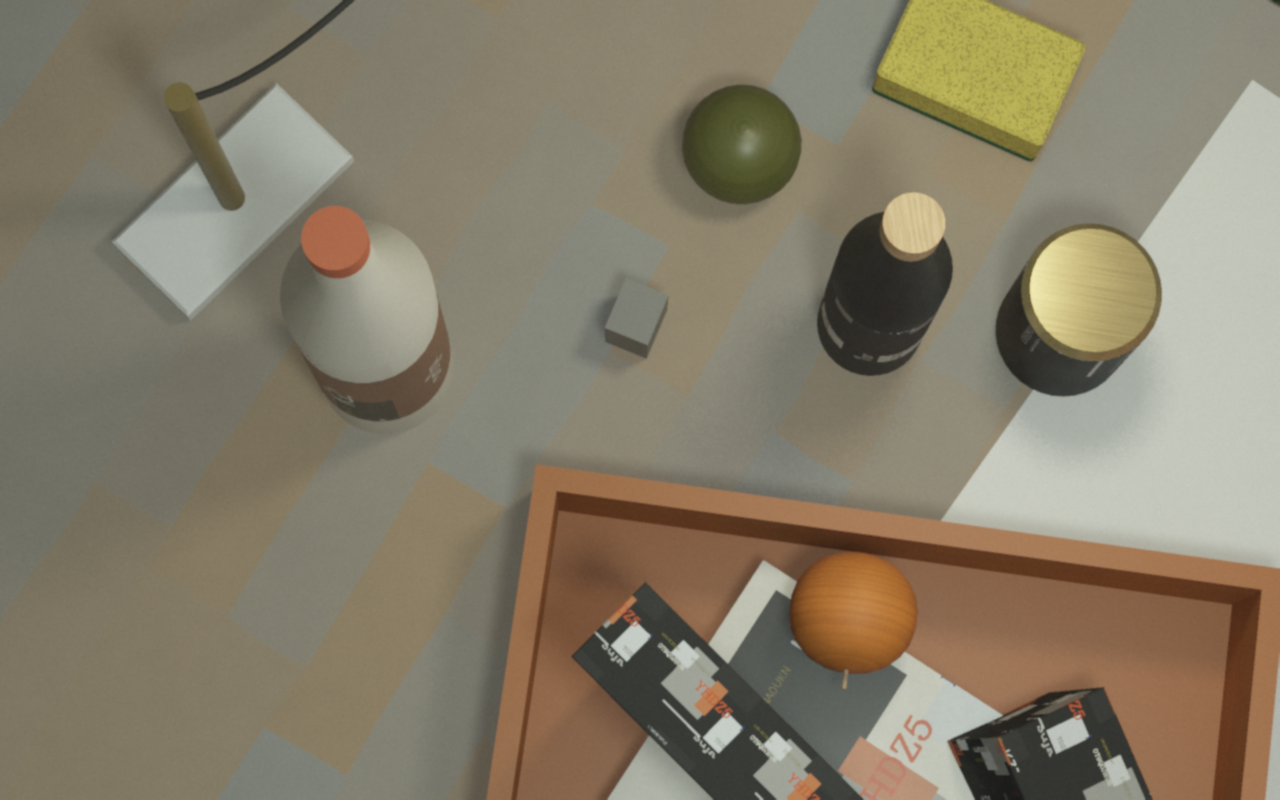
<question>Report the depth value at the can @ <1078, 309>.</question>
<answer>146 centimetres</answer>
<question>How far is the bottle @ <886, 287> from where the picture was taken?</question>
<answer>141 centimetres</answer>
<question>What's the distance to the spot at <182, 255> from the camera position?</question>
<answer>156 centimetres</answer>
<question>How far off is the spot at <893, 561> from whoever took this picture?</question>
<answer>155 centimetres</answer>
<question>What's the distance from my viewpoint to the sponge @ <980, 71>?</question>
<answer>156 centimetres</answer>
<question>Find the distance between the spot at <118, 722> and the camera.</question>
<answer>153 centimetres</answer>
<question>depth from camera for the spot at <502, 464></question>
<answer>156 centimetres</answer>
